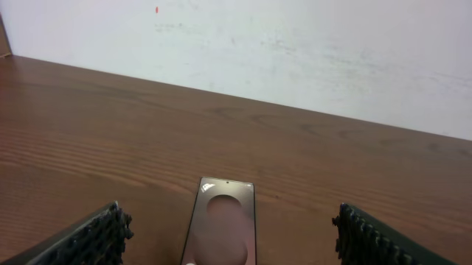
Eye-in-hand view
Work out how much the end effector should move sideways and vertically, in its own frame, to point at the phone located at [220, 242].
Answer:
left by 0.8 in, down by 6.1 in
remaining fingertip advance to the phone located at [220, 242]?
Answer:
~4.5 in
